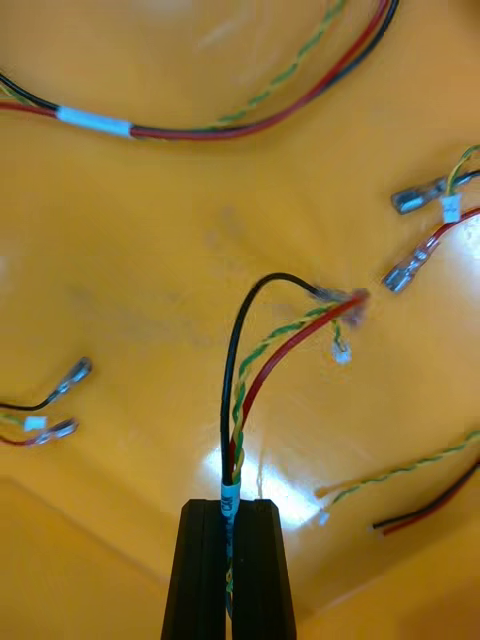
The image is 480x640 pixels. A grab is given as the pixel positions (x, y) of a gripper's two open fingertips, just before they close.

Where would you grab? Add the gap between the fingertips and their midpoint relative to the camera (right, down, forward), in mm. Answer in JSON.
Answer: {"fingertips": [[204, 399], [267, 383]], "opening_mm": 26, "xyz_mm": [2, 28, 153]}

